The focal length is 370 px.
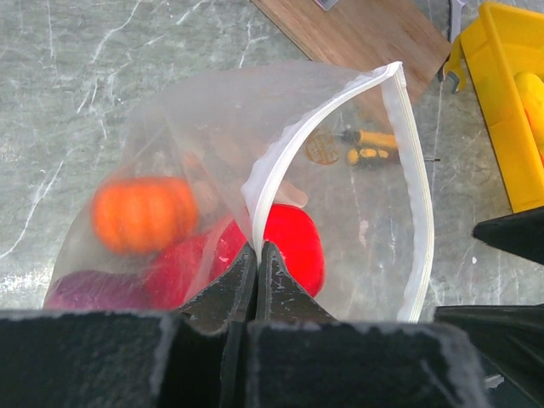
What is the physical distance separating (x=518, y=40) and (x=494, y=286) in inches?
17.69

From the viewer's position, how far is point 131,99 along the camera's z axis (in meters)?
0.36

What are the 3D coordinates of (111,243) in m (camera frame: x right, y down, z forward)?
(-0.122, 0.030, 0.281)

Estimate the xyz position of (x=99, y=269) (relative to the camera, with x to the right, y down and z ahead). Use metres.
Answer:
(-0.138, 0.053, 0.295)

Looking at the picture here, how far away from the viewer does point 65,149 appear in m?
0.33

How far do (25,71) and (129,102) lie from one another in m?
0.09

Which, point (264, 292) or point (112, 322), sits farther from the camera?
point (264, 292)

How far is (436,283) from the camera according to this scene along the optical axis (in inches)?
17.53

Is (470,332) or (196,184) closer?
(470,332)

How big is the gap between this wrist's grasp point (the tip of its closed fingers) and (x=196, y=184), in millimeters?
163

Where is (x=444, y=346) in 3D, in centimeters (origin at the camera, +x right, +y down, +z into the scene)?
(1.5, 1.3, 3.2)

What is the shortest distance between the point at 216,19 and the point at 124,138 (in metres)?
0.19

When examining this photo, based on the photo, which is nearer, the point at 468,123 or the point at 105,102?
the point at 105,102

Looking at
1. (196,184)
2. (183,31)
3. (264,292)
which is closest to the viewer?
(264,292)

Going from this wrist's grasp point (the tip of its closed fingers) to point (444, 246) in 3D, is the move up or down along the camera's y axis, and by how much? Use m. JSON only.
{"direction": "down", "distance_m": 0.037}

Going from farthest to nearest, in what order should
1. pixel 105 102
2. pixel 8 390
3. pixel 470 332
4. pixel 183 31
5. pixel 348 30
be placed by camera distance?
pixel 348 30 → pixel 183 31 → pixel 105 102 → pixel 470 332 → pixel 8 390

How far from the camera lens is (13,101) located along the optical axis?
322 mm

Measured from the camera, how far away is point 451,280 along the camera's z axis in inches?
17.94

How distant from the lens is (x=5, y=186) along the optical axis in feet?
0.99

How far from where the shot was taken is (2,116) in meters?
0.32

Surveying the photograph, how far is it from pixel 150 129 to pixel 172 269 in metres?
0.15

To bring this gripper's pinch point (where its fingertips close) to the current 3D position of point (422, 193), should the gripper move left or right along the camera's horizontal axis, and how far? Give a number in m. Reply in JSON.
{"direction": "right", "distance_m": 0.086}

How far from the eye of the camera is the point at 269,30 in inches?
17.69

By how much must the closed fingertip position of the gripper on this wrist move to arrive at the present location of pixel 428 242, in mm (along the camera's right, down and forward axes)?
(92, 3, 55)

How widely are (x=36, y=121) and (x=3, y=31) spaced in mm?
90

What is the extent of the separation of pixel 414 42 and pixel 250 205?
20.15 inches

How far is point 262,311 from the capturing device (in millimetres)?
83
